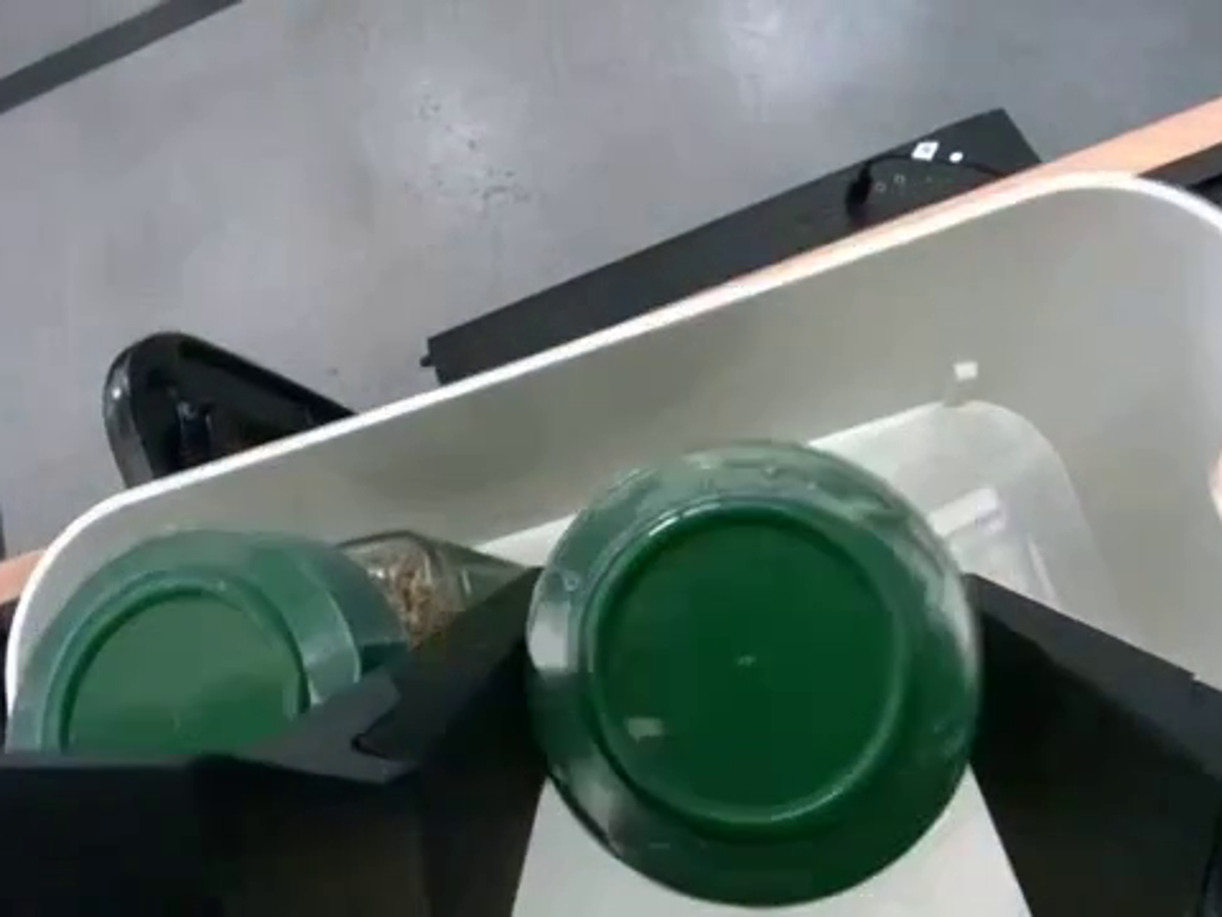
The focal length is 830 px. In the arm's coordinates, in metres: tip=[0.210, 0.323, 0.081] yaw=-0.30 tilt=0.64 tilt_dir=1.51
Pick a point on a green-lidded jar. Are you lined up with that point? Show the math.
Green-lidded jar: at (752, 668)
Where the gripper would land if it went straight down: (733, 610)
Gap right in the image ~ 0.005 m
Gap up in the image ~ -0.009 m
Image right, in the arm's axes = (cos(yaw), sin(yaw)) = (cos(-0.30), sin(-0.30)) = (0.955, -0.296)
Image up, in the arm's axes = (-sin(yaw), cos(yaw)) = (0.296, 0.955)
Move = gap right * image right + gap up * image up = 0.005 * (0.955, -0.296) + (-0.009) * (0.296, 0.955) = (0.002, -0.010) m
Target = tip + move = (0.210, 0.323) + (0.002, -0.010) = (0.212, 0.313) m
Length of the move = sqrt(0.002**2 + (-0.010)**2) = 0.010 m
Lined up (within 0.02 m)? 0.010 < 0.02, so yes
